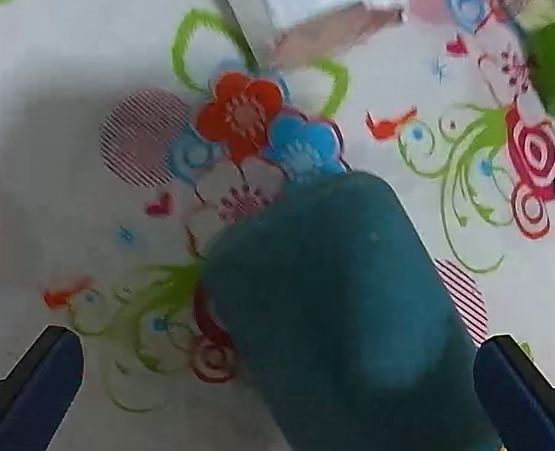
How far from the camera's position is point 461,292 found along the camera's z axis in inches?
7.61

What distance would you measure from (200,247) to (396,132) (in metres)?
0.103

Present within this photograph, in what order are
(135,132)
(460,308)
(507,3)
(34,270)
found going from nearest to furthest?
(34,270), (135,132), (460,308), (507,3)

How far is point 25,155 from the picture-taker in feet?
0.479

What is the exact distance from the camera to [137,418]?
0.139 meters

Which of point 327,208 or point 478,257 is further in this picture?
point 478,257

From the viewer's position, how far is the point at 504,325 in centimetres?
19.8

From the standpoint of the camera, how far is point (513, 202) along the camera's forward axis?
0.218 metres

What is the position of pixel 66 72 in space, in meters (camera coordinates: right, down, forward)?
(-0.079, -0.057, 0.158)

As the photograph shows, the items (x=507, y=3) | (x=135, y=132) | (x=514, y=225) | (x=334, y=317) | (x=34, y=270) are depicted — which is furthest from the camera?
(x=507, y=3)

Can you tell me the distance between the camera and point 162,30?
0.175m

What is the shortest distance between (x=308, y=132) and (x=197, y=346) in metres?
0.094

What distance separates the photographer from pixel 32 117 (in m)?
0.150

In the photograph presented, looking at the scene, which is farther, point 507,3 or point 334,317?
point 507,3

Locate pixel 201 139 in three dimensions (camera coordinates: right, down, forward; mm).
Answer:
(-28, -31, 170)

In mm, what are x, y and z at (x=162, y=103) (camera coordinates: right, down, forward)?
(-43, -45, 168)

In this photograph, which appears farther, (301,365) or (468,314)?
(468,314)

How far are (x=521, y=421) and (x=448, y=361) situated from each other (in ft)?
0.111

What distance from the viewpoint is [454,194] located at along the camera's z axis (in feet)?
0.672

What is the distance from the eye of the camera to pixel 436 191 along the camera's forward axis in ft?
0.661

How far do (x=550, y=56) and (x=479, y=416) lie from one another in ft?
0.719

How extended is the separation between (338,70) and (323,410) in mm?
145
